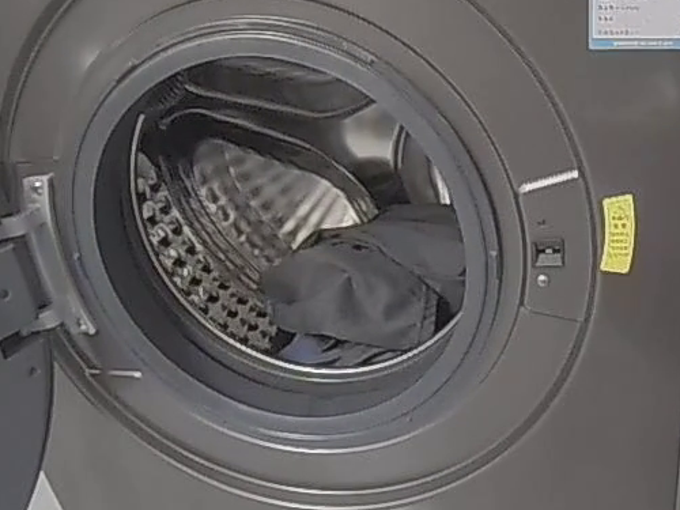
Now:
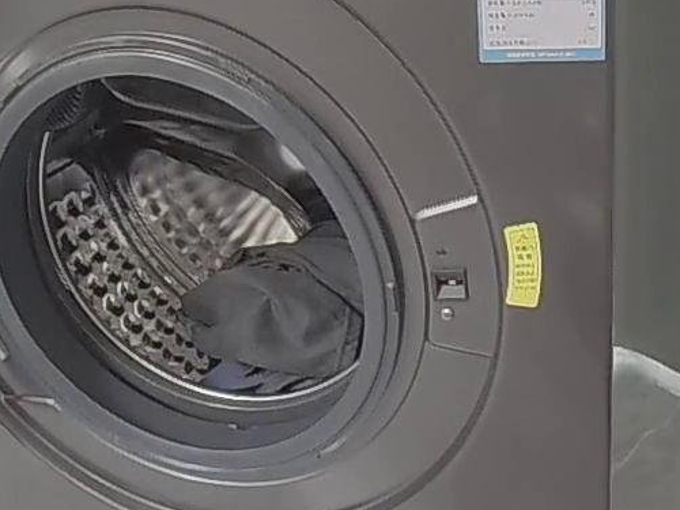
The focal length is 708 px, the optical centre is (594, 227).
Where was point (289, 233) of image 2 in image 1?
[352, 217]
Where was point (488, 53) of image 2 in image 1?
[596, 41]
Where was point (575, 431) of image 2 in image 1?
[654, 391]
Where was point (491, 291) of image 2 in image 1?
[586, 259]
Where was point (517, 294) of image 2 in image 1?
[610, 261]
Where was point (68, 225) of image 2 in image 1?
[139, 208]
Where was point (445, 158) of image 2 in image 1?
[550, 135]
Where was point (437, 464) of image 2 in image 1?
[522, 425]
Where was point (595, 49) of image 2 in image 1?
out of view
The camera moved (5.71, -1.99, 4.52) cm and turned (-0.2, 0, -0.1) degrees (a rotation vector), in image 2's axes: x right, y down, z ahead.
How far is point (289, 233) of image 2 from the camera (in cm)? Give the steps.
In image 1: (352, 217)
Lens distortion: too large to triangulate
Depth ≈ 70.9 cm
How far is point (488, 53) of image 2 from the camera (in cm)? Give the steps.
In image 1: (596, 41)
Lens distortion: small
Without the rotation = (596, 41) rotated by (0.2, 0, 0.1) degrees = (596, 38)
Parallax in x = 596 − 488 = 108 px
Pixels from centre = 596 − 594 = 2 px
Depth = (focal length × move right − pixels from centre × move ahead) ÷ parallax = (708 × 5.71 − 2 × 4.52) ÷ 108 = (4042.68 − 9.04) ÷ 108 = 4033.64 ÷ 108 = 37.3 cm
